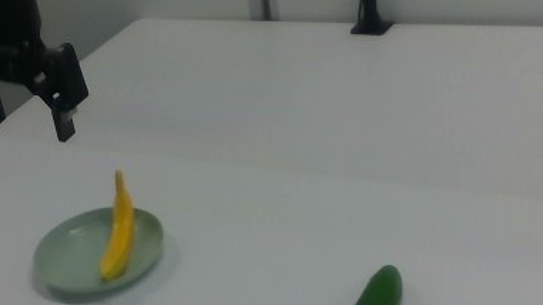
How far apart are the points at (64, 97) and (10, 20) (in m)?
0.089
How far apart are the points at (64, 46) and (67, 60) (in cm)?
1.4
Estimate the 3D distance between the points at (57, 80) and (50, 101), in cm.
3.1
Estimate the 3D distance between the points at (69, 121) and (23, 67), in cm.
7.1
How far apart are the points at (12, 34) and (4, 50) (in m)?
0.038
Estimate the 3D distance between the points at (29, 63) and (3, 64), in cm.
3.4
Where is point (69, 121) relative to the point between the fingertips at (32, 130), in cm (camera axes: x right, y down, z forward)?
4.5, -0.5, -4.0
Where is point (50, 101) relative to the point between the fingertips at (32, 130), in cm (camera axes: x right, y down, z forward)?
2.9, -2.3, -5.8
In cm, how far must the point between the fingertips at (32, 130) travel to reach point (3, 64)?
8.4
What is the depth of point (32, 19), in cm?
82.2
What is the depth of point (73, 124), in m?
0.884
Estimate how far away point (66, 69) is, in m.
0.834
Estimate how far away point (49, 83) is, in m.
0.858
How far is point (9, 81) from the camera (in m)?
0.871
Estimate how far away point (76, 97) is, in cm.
85.0
